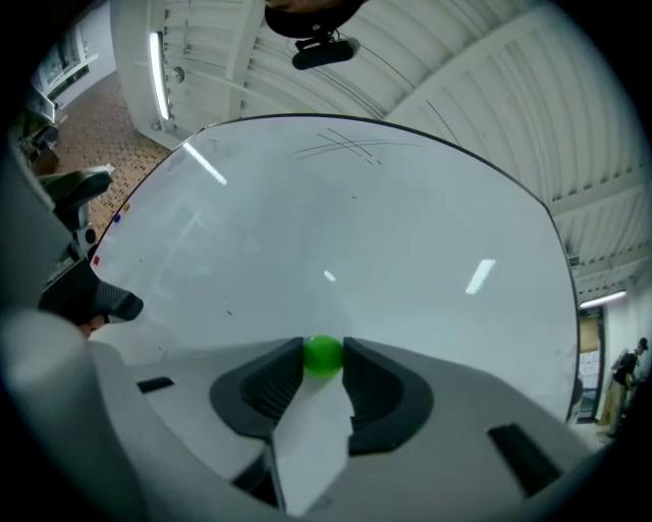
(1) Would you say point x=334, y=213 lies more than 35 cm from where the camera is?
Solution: No.
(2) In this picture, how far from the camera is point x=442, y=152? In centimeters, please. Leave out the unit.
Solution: 23.3
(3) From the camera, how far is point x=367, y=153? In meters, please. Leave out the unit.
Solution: 0.218
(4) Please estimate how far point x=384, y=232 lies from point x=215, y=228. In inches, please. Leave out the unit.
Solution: 7.7
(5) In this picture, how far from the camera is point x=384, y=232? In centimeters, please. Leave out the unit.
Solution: 15.0
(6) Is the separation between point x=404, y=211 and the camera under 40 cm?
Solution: Yes.
